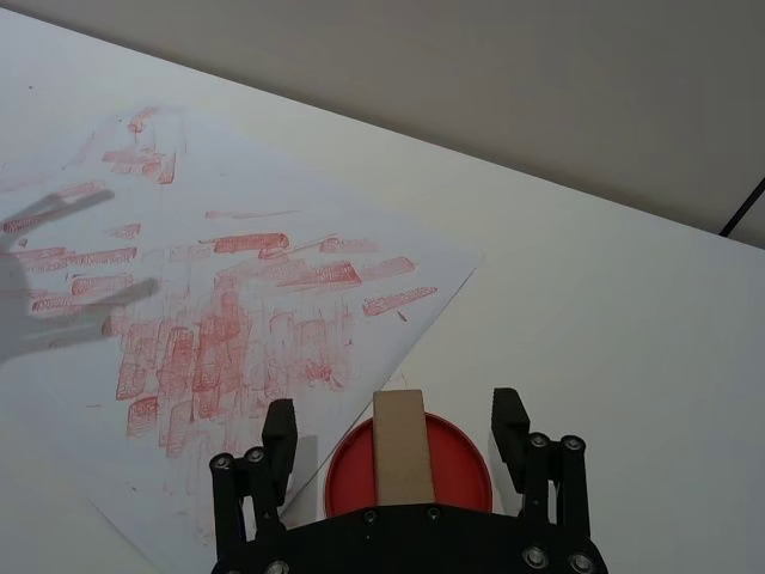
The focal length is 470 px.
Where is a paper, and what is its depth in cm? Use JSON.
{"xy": [193, 281], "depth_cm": 26.3}
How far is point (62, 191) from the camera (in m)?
0.307
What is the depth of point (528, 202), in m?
0.298
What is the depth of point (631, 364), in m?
0.231
